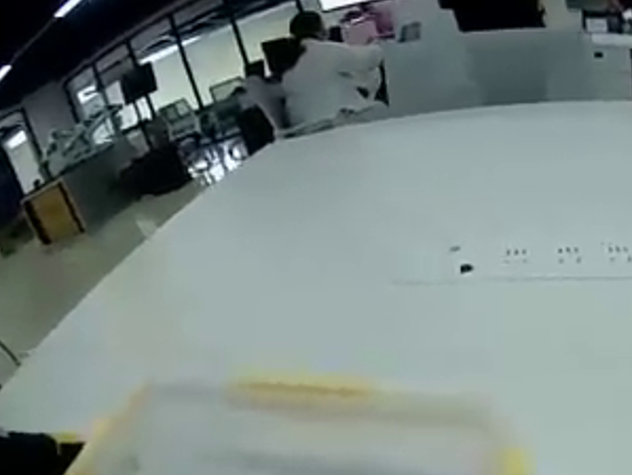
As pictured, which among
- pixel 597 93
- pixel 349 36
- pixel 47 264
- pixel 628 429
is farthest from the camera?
pixel 47 264

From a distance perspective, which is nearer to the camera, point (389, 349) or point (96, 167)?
point (389, 349)

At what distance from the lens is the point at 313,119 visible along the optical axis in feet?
7.415

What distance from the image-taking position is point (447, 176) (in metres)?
0.526

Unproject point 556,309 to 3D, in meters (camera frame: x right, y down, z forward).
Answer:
(0.157, 0.043, 0.258)

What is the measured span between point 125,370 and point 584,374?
1.171 feet

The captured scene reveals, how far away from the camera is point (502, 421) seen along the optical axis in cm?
19.7

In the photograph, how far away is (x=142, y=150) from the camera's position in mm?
4858

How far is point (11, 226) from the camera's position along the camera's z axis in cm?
490.5

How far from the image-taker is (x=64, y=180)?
13.090 feet

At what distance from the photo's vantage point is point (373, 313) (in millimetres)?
319

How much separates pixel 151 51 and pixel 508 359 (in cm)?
618.4

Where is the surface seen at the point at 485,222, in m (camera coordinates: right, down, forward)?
(0.155, -0.017, 0.391)

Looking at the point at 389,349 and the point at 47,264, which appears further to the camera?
the point at 47,264

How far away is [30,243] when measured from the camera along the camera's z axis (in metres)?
4.995

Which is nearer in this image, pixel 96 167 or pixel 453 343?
pixel 453 343

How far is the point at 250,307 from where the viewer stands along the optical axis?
383 millimetres

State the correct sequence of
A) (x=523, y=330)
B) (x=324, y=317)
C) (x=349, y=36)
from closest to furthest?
(x=523, y=330), (x=324, y=317), (x=349, y=36)

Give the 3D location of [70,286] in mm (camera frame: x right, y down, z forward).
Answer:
(-1850, 290, 2971)

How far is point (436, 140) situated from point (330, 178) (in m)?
0.188

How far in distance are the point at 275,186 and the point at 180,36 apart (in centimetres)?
550.6

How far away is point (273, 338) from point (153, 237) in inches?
17.00

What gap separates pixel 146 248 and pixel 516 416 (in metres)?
0.585
